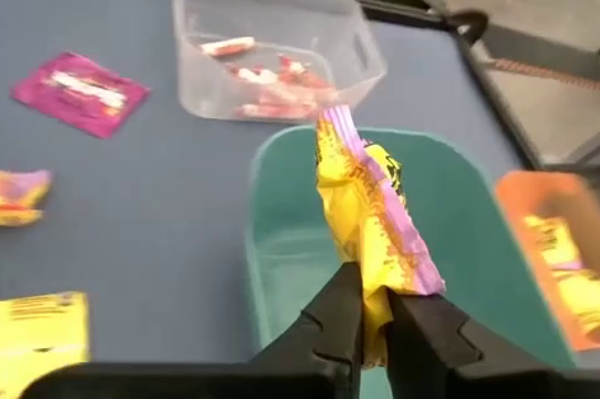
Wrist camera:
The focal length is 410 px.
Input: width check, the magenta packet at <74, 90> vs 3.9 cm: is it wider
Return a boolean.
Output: true
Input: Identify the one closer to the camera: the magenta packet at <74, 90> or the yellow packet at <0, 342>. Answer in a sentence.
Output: The yellow packet sits closer.
